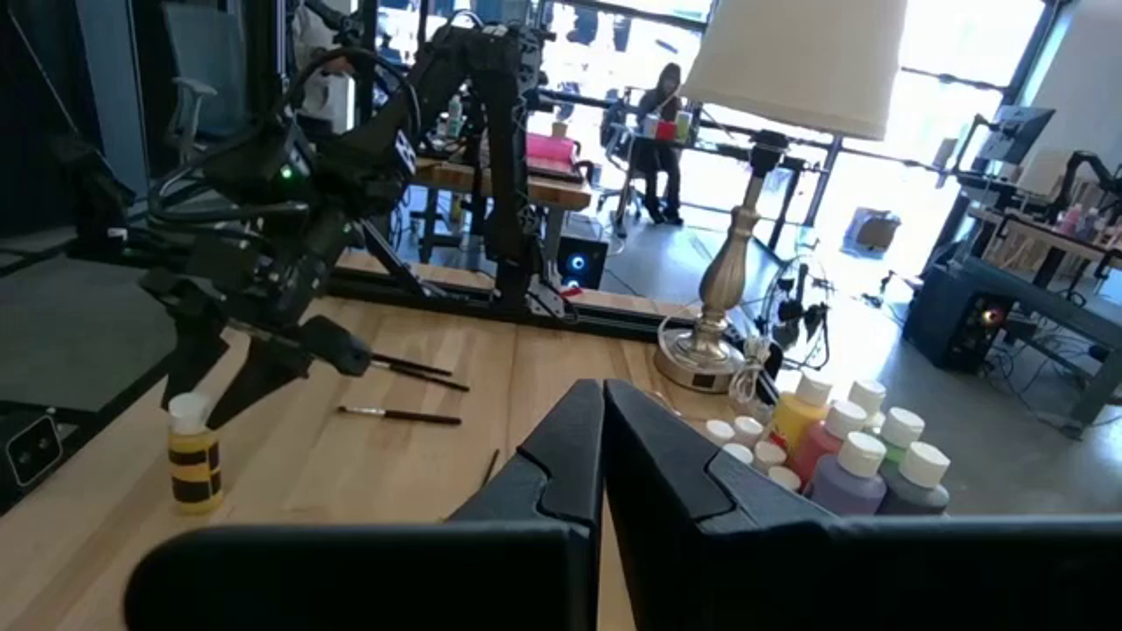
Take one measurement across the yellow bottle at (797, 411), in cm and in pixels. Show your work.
Actual size ≈ 7.2 cm
Opposite edges: (771, 439), (827, 380)
Apparent size = √((827 - 771)² + (439 - 380)²) = 81 px
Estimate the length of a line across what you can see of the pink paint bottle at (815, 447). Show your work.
Actual size ≈ 7.8 cm
Opposite edges: (792, 471), (858, 405)
Apparent size = √((858 - 792)² + (471 - 405)²) = 93 px
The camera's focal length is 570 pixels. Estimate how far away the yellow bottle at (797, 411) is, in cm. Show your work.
Distance from the camera = focal length · actual size / apparent size = 570 · 7.2 / 81 = 50.7 cm
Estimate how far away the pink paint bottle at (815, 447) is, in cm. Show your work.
Distance from the camera = focal length · actual size / apparent size = 570 · 7.8 / 93 = 47.8 cm
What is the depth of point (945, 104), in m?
3.99
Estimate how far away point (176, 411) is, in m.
0.42
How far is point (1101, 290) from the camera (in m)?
2.99
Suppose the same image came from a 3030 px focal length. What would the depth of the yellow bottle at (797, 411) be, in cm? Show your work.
Distance from the camera = focal length · actual size / apparent size = 3030 · 7.2 / 81 = 269.3 cm
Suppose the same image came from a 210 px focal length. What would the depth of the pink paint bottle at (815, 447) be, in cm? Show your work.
Distance from the camera = focal length · actual size / apparent size = 210 · 7.8 / 93 = 17.6 cm
